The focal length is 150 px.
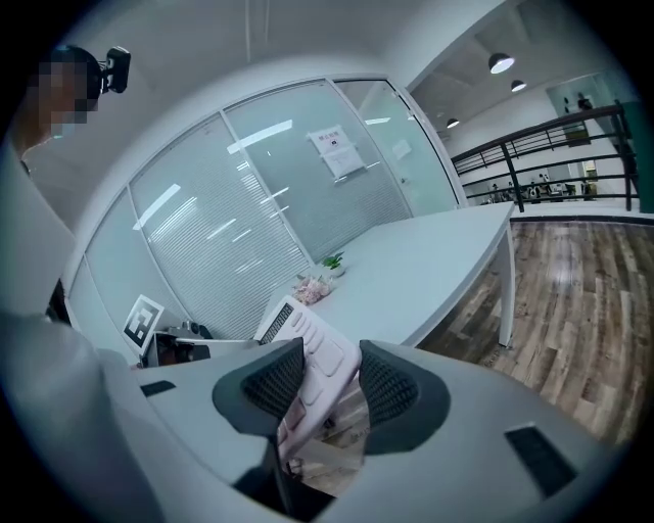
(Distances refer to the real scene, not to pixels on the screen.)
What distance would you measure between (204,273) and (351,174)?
1.461 metres

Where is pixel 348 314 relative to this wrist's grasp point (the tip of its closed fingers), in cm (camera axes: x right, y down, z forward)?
(5.6, 7.6, 27.3)

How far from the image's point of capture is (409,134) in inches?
56.26

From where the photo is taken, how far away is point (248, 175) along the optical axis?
1029mm

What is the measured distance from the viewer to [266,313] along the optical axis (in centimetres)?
79.0

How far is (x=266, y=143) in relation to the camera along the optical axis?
40.61 inches

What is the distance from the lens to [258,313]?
1.140 metres

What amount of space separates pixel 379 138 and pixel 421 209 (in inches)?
34.98

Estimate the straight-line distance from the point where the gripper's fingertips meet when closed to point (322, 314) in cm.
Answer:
36.3

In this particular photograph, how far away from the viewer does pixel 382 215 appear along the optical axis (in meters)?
1.360

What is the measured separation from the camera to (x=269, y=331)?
17.4 centimetres

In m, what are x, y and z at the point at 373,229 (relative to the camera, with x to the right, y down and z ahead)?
(0.352, -0.273, 1.200)

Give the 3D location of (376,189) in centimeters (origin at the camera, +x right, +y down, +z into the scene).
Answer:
(43.5, -68.5, 132.1)

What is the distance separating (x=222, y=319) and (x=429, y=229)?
150.1 cm

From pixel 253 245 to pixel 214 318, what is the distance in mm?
689

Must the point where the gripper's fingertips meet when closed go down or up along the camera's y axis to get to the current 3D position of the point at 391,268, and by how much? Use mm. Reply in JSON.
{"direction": "up", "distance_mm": 37}

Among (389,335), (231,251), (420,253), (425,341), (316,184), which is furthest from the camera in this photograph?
(316,184)

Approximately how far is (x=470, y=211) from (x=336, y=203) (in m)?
0.960

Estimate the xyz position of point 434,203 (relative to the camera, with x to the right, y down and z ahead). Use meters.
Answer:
(1.263, -0.716, 1.582)

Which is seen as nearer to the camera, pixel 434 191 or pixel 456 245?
pixel 456 245

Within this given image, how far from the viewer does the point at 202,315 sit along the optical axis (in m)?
1.020

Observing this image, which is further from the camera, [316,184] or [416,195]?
[416,195]

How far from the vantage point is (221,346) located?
0.455ft

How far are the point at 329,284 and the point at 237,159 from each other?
1.239 m

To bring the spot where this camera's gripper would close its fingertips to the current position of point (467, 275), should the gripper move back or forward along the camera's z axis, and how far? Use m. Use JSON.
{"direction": "forward", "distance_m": 0.145}

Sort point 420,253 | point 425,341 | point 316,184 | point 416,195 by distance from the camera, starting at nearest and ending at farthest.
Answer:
point 420,253
point 425,341
point 316,184
point 416,195
